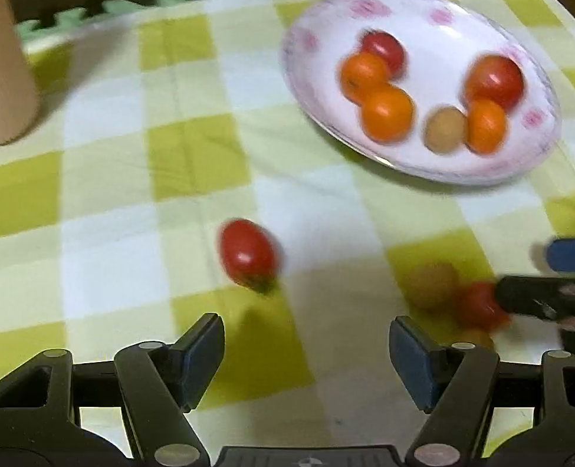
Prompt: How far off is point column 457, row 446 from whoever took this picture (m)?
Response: about 0.062 metres

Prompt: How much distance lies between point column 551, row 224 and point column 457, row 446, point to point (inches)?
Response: about 9.0 inches

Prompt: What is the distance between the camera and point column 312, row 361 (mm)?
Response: about 199 millimetres

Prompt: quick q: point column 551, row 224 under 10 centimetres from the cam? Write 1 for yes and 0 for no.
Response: 0

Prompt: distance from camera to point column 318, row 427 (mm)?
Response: about 183 millimetres

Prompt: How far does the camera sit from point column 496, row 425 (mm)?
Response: about 182 millimetres

